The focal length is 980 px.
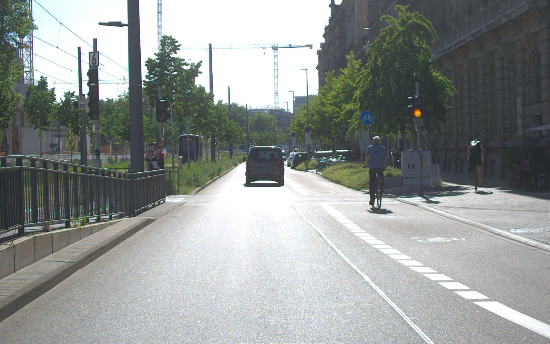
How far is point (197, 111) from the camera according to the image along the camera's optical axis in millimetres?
50462

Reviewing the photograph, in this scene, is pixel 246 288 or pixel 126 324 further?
pixel 246 288

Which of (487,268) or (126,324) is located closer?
(126,324)

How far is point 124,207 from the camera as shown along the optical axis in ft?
64.3

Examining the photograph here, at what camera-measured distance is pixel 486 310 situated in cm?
923

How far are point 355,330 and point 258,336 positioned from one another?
0.86m

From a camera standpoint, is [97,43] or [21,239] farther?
[97,43]

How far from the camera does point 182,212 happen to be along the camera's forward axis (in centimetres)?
2355

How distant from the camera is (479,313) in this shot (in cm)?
919

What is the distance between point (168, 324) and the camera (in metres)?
8.51

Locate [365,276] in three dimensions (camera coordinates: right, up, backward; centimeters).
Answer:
(110, -128, -1173)

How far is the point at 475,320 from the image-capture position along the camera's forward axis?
877 centimetres

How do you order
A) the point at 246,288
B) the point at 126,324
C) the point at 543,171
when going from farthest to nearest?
the point at 543,171 → the point at 246,288 → the point at 126,324

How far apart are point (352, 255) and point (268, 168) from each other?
30.3 meters

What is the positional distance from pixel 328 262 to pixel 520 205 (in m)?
12.3

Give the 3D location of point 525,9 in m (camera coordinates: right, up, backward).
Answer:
(9.27, 5.79, -36.04)

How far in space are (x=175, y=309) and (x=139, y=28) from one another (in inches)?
629

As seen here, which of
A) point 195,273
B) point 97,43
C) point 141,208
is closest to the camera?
point 195,273

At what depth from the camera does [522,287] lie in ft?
35.3

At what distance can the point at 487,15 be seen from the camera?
1686 inches

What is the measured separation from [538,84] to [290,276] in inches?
1096

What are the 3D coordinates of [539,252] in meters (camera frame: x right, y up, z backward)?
(3.90, -1.23, -14.39)

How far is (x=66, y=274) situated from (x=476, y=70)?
3910cm
